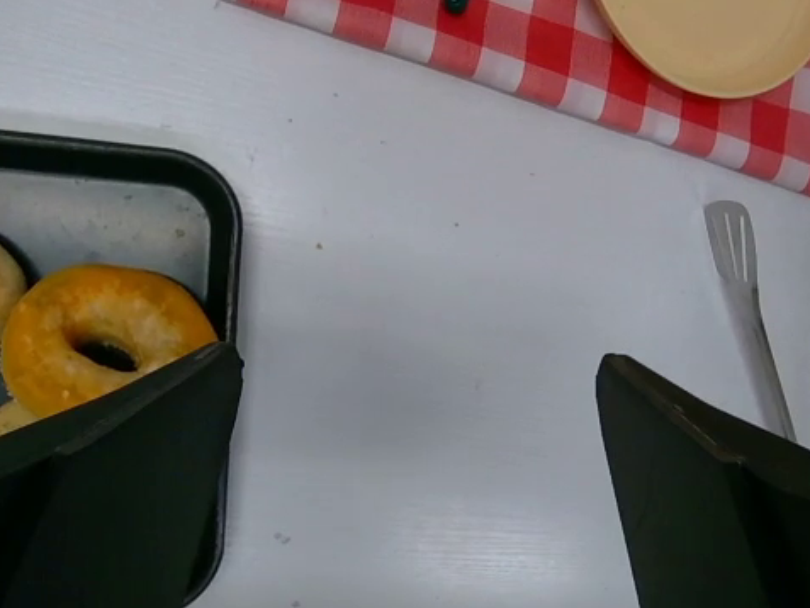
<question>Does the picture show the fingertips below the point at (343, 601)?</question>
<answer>no</answer>
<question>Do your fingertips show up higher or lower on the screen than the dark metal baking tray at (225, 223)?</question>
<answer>lower</answer>
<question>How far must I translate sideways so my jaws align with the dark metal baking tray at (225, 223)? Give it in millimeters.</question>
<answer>left: 107 mm</answer>
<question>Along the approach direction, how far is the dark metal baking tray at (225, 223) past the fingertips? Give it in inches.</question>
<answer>6.4 in</answer>
